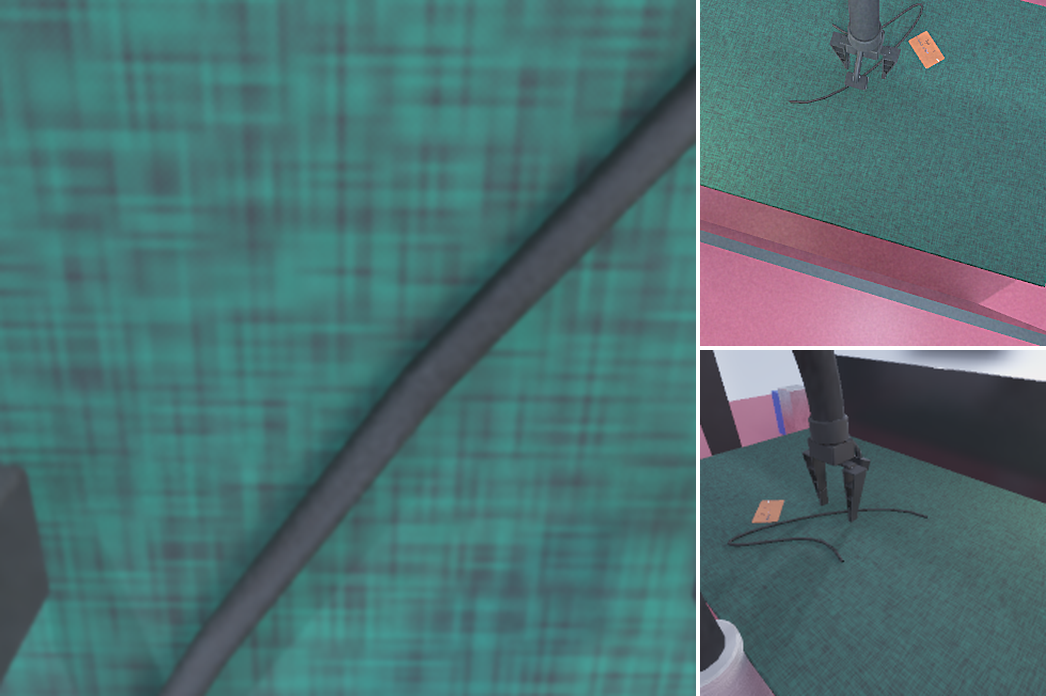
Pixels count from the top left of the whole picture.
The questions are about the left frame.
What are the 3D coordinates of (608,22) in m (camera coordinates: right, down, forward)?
(0.029, -0.036, 0.083)

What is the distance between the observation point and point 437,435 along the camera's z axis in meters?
0.104

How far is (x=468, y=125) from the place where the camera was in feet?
0.287

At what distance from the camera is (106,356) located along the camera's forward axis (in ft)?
0.330

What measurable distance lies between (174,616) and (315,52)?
0.083m

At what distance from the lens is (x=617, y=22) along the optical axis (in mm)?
83

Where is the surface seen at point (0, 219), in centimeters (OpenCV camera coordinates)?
(-4.2, -1.5, 9.3)

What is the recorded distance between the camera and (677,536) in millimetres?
110

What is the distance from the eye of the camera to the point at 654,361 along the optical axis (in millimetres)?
99

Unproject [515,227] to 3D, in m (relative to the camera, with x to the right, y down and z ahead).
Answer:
(0.020, -0.015, 0.092)

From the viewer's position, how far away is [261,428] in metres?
0.105

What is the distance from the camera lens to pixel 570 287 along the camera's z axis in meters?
0.095

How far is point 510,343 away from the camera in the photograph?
99mm
